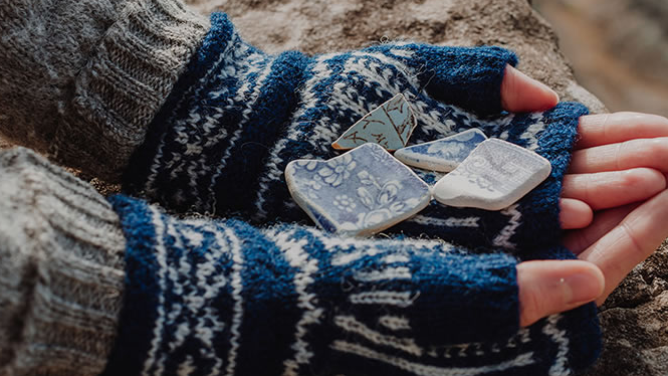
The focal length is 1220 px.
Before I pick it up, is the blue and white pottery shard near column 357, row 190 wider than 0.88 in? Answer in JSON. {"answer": true}
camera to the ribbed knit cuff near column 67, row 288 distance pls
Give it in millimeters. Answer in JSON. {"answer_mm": 441}
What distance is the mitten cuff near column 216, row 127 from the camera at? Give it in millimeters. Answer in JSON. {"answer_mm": 521}
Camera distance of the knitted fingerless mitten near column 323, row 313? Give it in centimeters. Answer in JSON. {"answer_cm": 46.5}
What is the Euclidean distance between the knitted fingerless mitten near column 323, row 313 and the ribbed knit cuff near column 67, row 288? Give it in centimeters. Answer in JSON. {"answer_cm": 9.5}
